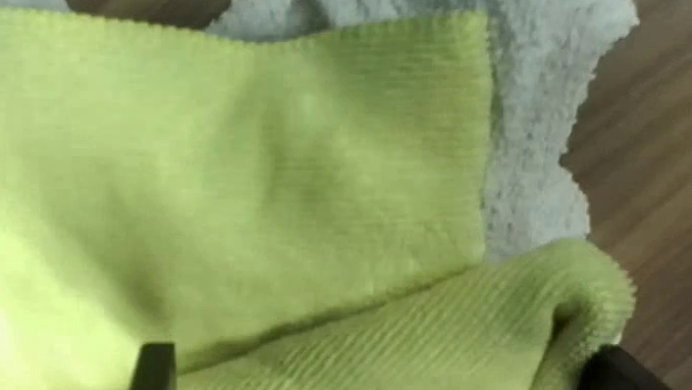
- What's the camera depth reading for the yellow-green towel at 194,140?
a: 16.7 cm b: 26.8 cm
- a
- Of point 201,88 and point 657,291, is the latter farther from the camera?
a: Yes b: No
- a
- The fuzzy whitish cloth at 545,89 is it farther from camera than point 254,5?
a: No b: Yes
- a
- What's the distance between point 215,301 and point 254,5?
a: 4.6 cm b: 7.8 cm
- b
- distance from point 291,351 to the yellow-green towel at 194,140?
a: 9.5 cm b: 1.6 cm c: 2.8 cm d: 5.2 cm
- d
